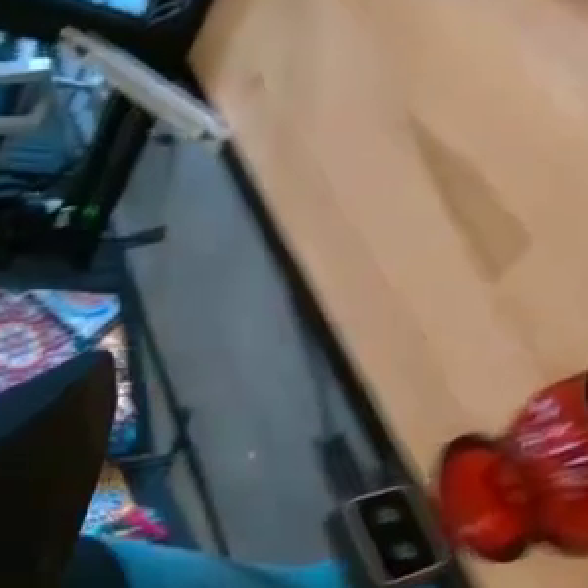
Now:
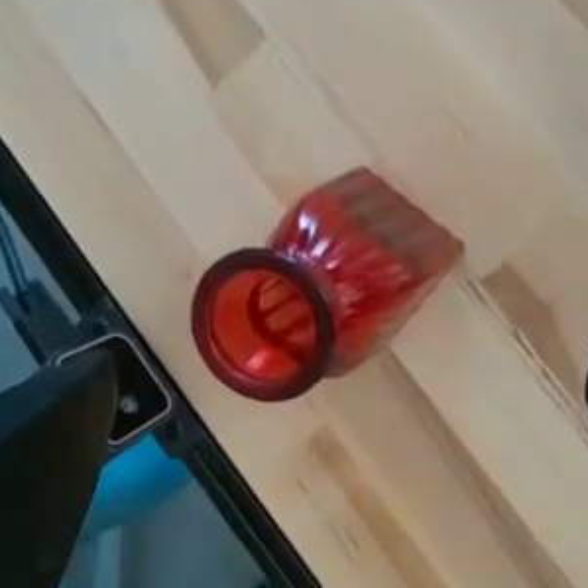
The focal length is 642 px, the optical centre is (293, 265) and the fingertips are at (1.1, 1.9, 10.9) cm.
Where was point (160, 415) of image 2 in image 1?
[431, 567]
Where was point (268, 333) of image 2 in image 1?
[501, 504]
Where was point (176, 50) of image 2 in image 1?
[461, 248]
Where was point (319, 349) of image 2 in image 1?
[533, 524]
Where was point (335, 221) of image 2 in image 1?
[577, 410]
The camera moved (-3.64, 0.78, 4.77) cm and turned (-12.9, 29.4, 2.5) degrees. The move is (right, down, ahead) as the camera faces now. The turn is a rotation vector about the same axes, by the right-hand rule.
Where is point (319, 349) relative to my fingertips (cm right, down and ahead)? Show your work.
Same point in image 1: (533, 524)
Lens distortion: small
With the camera's turn undone = (533, 524) rotated by (12.9, -29.4, -2.5) degrees = (194, 353)
Disparity in x = 194 - 319 = -125 px
Pixels from centre = 194 - 293 = -99 px
Depth = (focal length * move right - pixels from centre * move ahead) / disparity = (642 * (-3.64) - (-99) * 4.77) / (-125) = (-2336.88 - (-472.23)) / (-125) = -1864.65 / (-125) = 14.9 cm
Right of the camera = (x - centre x) * depth / focal length = (319 - 293) * 14.9 / 642 = 0.6 cm
Down from the camera = (y - centre y) * depth / focal length = (349 - 265) * 14.9 / 642 = 1.9 cm
Offset = (right, down, depth) - fingertips = (0.6, 1.9, 14.9) - (1.1, 1.9, 10.9) = (-0.5, 0.0, 4.0) cm
Between the fingers? no
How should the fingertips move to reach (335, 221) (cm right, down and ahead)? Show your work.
Same point in image 1: (577, 410)
Lens distortion: small
With the camera's turn undone = (577, 410) rotated by (12.9, -29.4, -2.5) degrees = (230, 250)
Disparity in x = 230 - 335 = -105 px
Pixels from centre = 230 - 293 = -63 px
Depth = (focal length * move right - pixels from centre * move ahead) / disparity = (642 * (-3.64) - (-63) * 4.77) / (-105) = (-2336.88 - (-300.51)) / (-105) = -2036.37 / (-105) = 19.4 cm
Right of the camera = (x - centre x) * depth / focal length = (335 - 293) * 19.4 / 642 = 1.3 cm
Down from the camera = (y - centre y) * depth / focal length = (221 - 265) * 19.4 / 642 = -1.3 cm
Offset = (right, down, depth) - fingertips = (1.3, -1.3, 19.4) - (1.1, 1.9, 10.9) = (0.2, -3.2, 8.5) cm
Between the fingers? no
